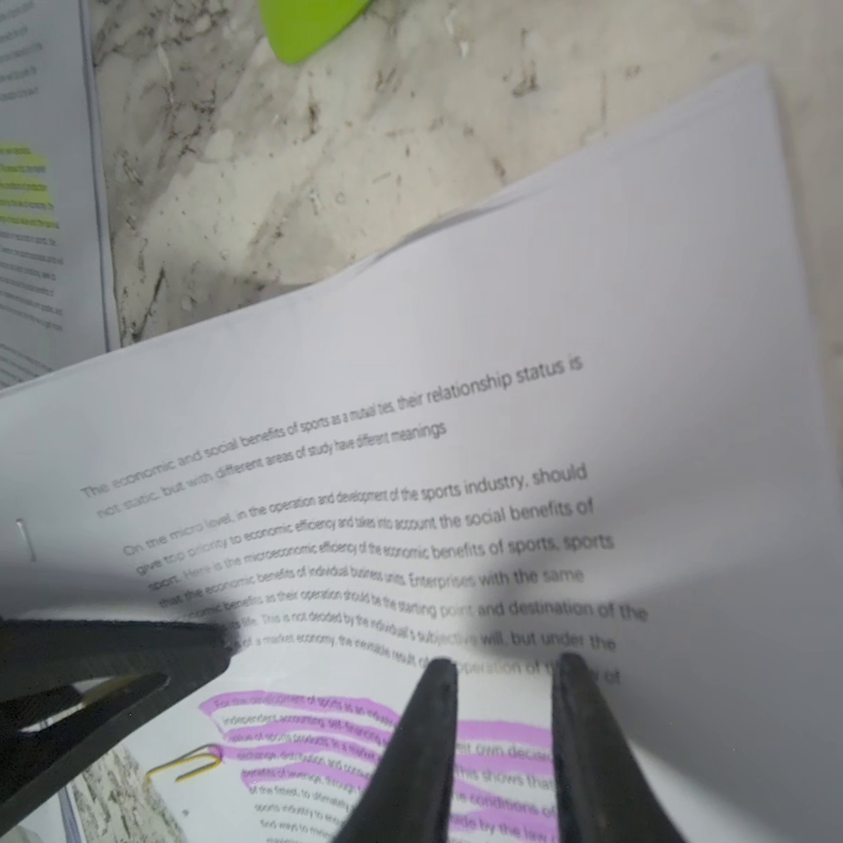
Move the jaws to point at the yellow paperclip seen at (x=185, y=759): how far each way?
Left: 12.1 cm, down: 10.5 cm.
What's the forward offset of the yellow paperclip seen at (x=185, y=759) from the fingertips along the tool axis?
Around 4.6 cm.
